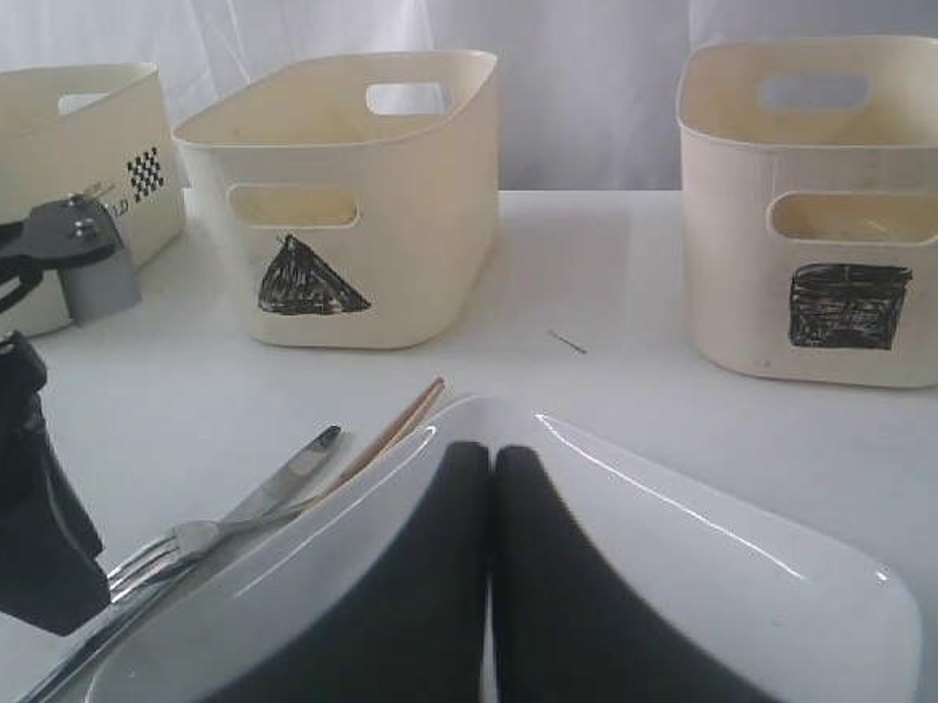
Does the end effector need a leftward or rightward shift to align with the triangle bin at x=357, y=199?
left

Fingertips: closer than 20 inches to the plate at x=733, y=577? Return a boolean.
true

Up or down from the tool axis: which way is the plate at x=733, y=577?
down

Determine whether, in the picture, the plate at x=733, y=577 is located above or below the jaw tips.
below

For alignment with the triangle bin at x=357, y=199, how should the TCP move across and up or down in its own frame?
2.8 inches to the left, 1.3 inches down

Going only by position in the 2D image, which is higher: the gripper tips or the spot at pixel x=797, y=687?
the gripper tips

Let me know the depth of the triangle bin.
17.9 inches

